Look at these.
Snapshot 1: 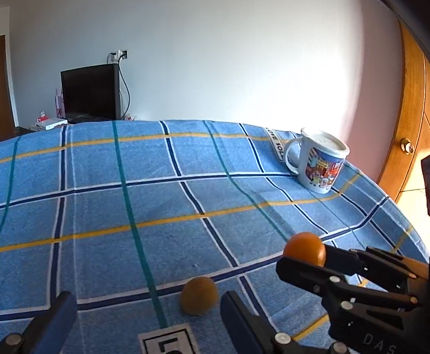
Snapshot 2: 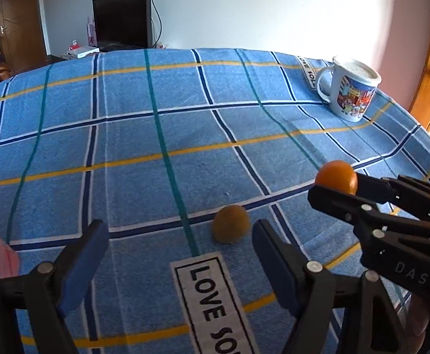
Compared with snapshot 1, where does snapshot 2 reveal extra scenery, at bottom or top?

Bottom

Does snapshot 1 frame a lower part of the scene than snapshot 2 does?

No

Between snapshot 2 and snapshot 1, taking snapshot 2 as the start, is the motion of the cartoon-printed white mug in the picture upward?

No

